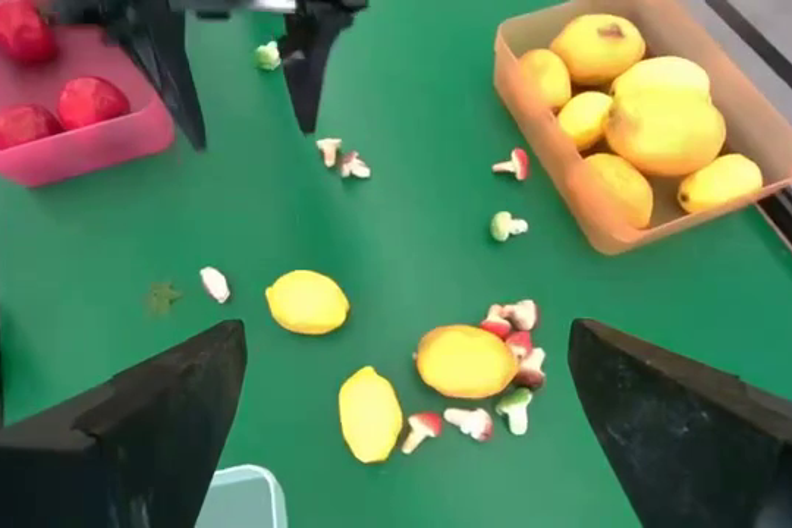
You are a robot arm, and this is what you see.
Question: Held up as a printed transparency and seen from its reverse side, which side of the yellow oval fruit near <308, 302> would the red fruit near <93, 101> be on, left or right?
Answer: Right

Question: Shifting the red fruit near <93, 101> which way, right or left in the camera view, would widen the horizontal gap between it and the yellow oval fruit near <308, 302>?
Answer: Left

